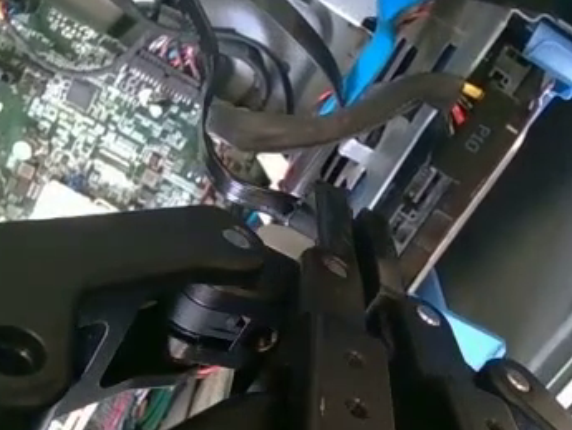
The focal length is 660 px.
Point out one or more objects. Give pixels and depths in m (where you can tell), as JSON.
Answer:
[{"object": "black wire", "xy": [337, 118]}, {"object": "disk", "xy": [415, 206], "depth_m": 0.171}]

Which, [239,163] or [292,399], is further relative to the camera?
[239,163]

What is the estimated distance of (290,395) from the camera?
0.285ft

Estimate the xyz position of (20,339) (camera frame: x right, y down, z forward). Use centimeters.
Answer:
(-3.0, 1.4, 7.5)

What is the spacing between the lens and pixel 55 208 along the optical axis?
31.6 centimetres

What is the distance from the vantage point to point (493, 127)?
0.521ft

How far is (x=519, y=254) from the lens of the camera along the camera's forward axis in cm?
23.0

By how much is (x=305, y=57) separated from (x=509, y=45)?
0.15m

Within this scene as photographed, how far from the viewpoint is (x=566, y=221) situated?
0.22m

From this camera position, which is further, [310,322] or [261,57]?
[261,57]

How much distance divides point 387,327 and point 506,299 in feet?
0.37

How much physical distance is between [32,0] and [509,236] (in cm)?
21.9

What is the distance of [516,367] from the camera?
118 mm

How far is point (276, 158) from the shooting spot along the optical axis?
248mm

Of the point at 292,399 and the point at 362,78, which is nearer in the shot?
the point at 292,399

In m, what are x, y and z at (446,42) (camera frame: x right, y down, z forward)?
(0.043, -0.045, 0.174)

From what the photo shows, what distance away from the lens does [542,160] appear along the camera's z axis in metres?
0.25

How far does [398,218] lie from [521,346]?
6.5cm
